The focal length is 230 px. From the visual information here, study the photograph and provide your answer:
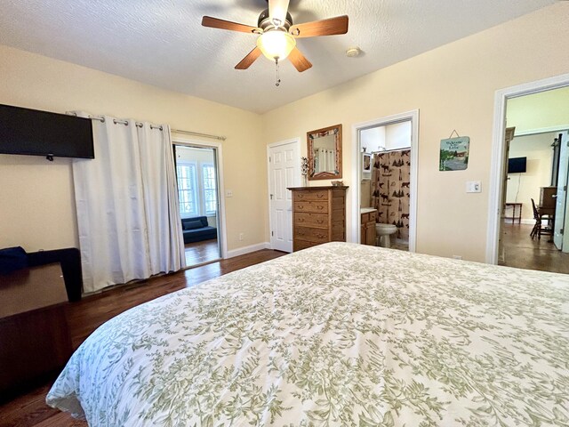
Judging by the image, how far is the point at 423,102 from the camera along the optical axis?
2.63 meters

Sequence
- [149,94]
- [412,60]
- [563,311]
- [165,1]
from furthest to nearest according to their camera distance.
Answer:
[149,94] → [412,60] → [165,1] → [563,311]

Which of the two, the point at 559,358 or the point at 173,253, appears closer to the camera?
the point at 559,358

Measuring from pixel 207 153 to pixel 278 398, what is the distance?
6946mm

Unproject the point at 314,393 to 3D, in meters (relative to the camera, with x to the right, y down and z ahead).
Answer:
(0.07, 0.44, 0.56)

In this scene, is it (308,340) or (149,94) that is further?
(149,94)

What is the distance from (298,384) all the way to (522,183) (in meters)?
9.14

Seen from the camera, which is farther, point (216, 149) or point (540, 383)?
point (216, 149)

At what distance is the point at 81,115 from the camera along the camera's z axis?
2611mm

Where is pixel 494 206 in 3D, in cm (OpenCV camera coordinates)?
(210, -7, 228)

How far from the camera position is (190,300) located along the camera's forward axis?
1.06 metres

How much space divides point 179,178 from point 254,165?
118 inches

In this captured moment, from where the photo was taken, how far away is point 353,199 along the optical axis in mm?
3369

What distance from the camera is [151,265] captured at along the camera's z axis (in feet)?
10.4

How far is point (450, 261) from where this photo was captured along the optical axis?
152 cm

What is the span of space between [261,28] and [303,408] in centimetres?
233

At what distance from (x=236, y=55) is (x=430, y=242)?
3075mm

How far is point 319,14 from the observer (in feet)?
6.51

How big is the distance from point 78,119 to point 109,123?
0.30m

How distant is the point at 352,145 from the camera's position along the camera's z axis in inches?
130

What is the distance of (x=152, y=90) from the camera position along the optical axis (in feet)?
10.4

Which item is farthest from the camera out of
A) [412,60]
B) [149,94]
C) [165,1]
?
[149,94]

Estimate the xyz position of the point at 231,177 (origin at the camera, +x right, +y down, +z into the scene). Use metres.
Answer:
(-0.96, -0.66, 4.16)
